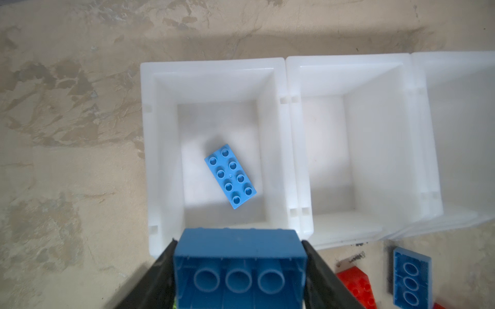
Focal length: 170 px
If a robot cleared objects in order of distance from the camera, nearest first, would the blue studded plastic brick at pixel 238,268 be cleared before the blue lego at pixel 413,293? yes
With a depth crop keeping only points farther than some threshold, which of the blue studded plastic brick at pixel 238,268 or the blue lego at pixel 413,293 could be kept while the other is removed? the blue lego
Which sideways error, right or left from the camera's view, does the gripper have when the blue lego at pixel 413,293 is the reference? left
After a left-right flip of the image, is the blue lego at pixel 413,293 to the right or left of the blue studded plastic brick at pixel 238,268? left
